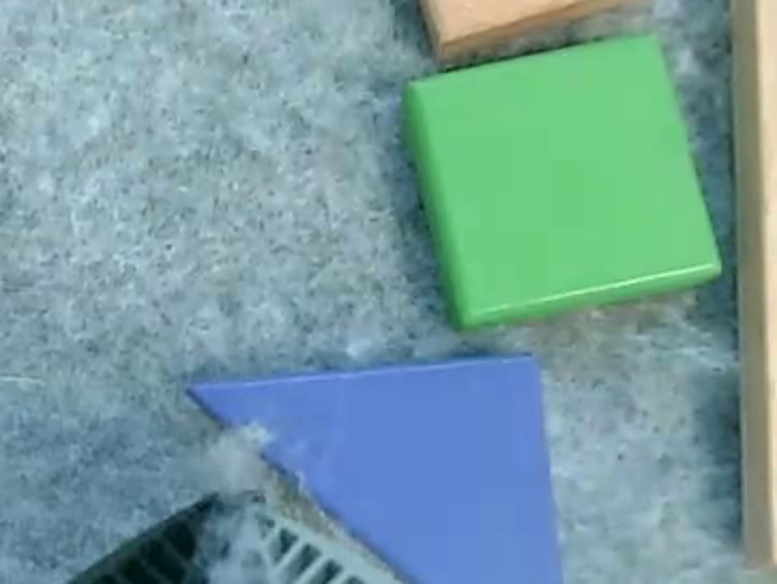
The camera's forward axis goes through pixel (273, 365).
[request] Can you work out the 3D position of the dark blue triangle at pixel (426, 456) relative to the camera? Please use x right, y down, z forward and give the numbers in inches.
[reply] (0.8, 0.5, 5.0)
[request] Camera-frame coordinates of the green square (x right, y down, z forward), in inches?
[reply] (1.5, -0.9, 5.1)
